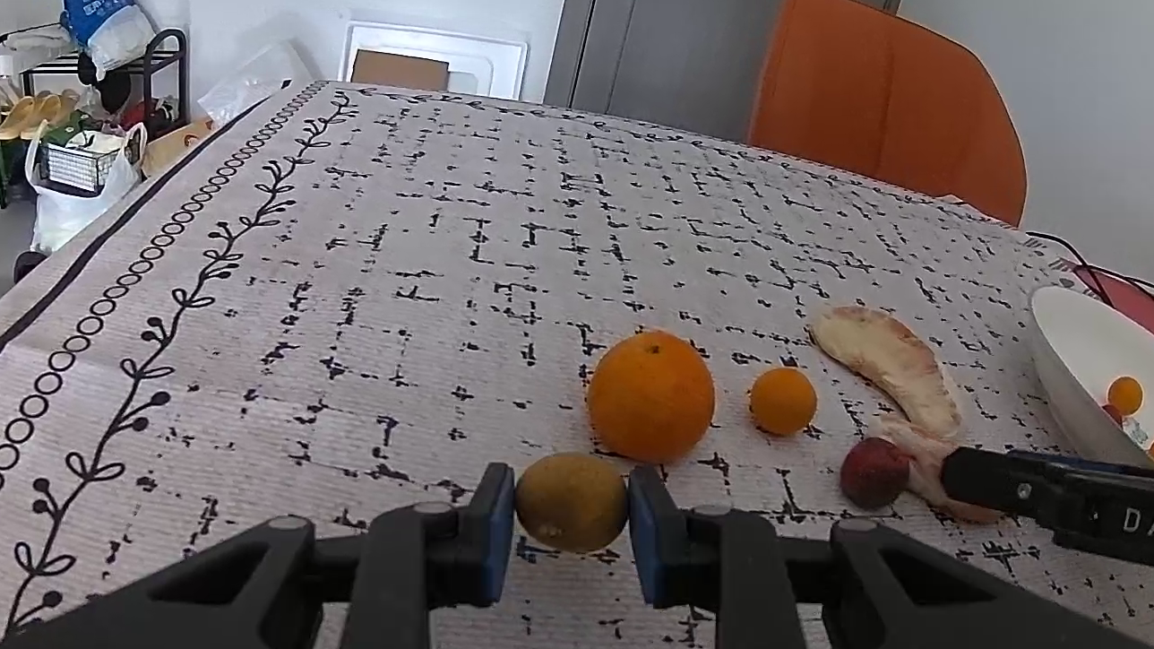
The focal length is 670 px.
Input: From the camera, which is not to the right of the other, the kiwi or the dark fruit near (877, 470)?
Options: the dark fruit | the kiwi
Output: the kiwi
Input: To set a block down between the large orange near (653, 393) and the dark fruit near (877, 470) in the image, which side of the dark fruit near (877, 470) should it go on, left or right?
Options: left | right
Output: left
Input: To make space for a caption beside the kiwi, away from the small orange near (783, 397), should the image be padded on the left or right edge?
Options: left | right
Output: left
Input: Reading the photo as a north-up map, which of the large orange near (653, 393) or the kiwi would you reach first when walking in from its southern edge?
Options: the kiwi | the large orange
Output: the kiwi
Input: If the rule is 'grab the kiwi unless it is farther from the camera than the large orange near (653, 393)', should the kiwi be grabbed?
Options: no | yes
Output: yes
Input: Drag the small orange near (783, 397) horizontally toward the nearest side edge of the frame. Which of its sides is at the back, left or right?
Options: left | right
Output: left
